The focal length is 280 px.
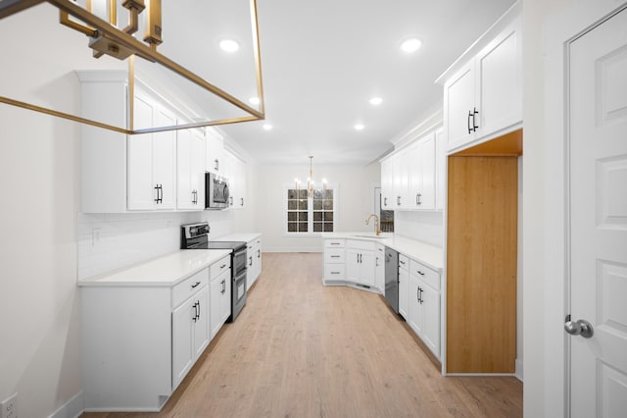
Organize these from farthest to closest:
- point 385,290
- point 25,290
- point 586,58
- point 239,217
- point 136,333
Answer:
1. point 239,217
2. point 385,290
3. point 136,333
4. point 25,290
5. point 586,58

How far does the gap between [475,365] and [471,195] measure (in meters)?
1.41

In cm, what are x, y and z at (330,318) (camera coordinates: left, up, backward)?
(-22, -137, -352)

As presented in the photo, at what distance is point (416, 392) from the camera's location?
2.12 meters

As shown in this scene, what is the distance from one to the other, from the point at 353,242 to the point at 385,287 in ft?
3.42

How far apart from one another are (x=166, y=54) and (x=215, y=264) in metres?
2.02

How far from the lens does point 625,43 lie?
3.22 feet

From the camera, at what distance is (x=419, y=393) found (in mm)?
2111

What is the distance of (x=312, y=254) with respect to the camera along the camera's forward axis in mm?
8164

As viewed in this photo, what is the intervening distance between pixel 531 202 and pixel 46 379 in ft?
9.51

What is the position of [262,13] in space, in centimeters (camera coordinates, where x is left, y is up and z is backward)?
(36, 138, -198)

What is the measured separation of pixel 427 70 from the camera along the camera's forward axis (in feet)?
9.12

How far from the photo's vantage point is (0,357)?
4.73ft

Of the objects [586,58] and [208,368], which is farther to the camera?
[208,368]

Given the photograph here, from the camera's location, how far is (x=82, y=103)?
1.95 meters

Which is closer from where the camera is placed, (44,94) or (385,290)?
(44,94)

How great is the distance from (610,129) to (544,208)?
394mm

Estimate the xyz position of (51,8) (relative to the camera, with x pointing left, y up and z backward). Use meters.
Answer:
(1.71, 1.30, -1.82)

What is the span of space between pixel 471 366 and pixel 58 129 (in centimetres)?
349

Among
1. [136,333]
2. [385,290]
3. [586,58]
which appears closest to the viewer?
[586,58]

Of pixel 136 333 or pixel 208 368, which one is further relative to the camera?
pixel 208 368

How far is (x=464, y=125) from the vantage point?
2062 millimetres

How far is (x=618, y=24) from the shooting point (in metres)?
1.00
